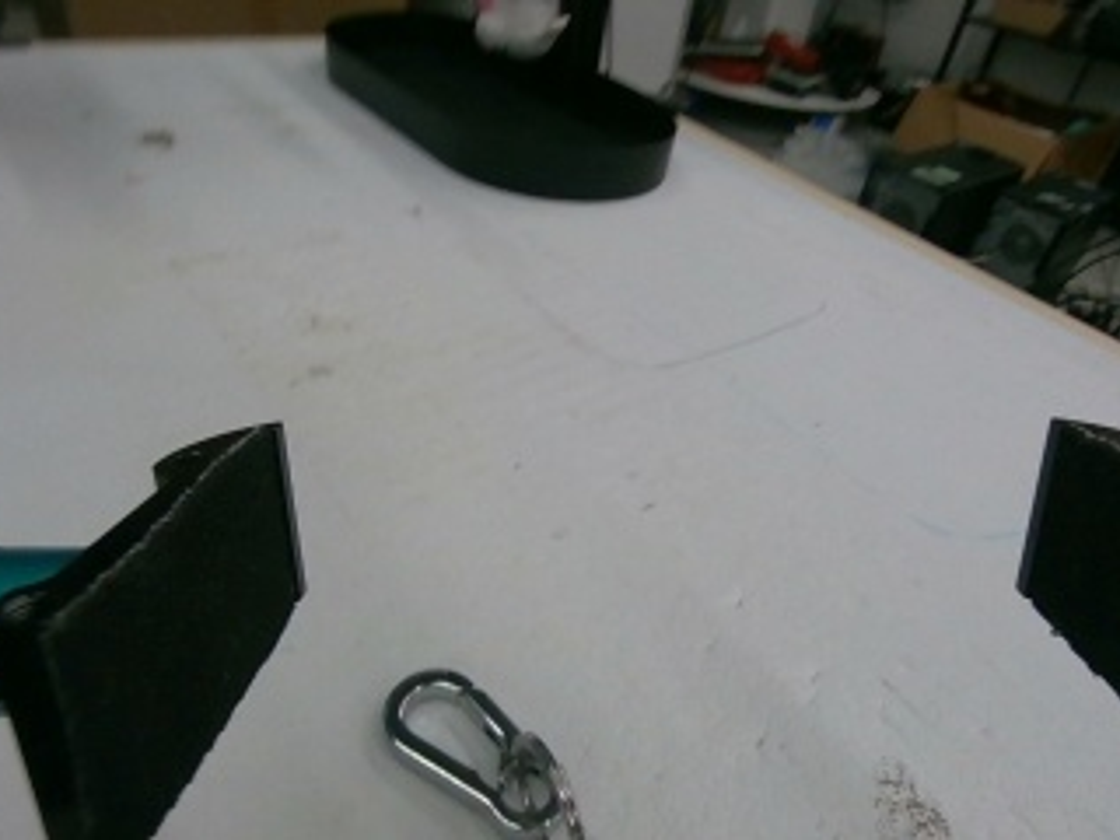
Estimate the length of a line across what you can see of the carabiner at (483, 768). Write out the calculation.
True span: about 1.8 cm
Opposite edges: (461, 796), (515, 728)
Span in the image = sqrt((515 - 461)^2 + (796 - 728)^2) = 87 px
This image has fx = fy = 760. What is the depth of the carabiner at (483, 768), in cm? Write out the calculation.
Distance from the camera = focal length * true span / span in the image = 760 * 1.8 / 87 = 15.7 cm
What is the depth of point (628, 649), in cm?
20.0
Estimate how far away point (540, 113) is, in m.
0.532
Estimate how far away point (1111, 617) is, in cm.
7.6
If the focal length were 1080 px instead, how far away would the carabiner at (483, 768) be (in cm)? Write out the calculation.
Distance from the camera = focal length * true span / span in the image = 1080 * 1.8 / 87 = 22.3 cm
